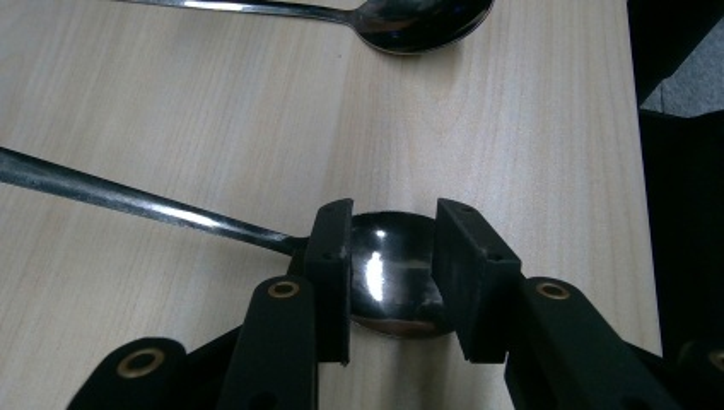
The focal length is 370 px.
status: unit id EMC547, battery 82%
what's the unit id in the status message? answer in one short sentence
the unit id is EMC547.
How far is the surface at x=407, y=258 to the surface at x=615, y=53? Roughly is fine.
About 5 inches apart.
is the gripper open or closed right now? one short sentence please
the gripper is open, with a gap between its jaws.
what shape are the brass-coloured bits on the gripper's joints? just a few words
small round rings
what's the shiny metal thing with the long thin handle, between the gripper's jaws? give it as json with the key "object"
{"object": "spoon"}
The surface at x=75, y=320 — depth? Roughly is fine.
I'd estimate 4 inches.
